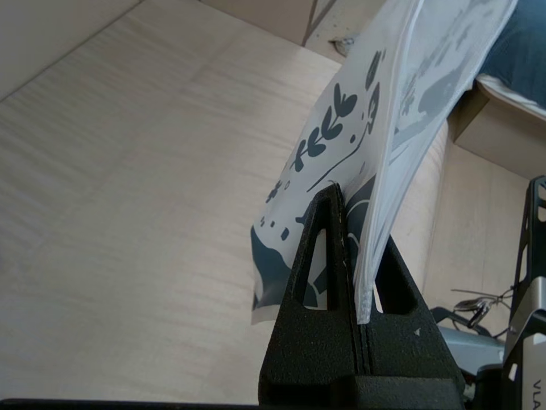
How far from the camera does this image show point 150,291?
24.0 cm

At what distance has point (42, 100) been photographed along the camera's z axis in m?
0.310

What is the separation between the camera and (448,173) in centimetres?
136.1

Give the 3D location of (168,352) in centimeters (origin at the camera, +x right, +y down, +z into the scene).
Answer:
(-6.0, 8.5, 21.9)

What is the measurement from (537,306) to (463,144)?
1.125 metres

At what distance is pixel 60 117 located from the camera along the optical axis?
30.5cm

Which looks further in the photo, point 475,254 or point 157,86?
point 475,254

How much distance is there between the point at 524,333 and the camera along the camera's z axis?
0.451 m

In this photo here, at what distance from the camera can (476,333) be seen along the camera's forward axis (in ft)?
2.685

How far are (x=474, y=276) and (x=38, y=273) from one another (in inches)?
48.29

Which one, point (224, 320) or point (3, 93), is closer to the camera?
point (224, 320)

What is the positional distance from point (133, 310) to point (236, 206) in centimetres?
10.1

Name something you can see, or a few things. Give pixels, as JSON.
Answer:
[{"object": "bag", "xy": [343, 113]}]

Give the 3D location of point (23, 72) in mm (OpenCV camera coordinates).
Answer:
(-201, -108, 319)

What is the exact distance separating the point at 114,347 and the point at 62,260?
68 millimetres

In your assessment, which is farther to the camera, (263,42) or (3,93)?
(263,42)

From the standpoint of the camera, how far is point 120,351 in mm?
217

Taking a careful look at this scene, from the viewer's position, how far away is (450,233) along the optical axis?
1223 millimetres
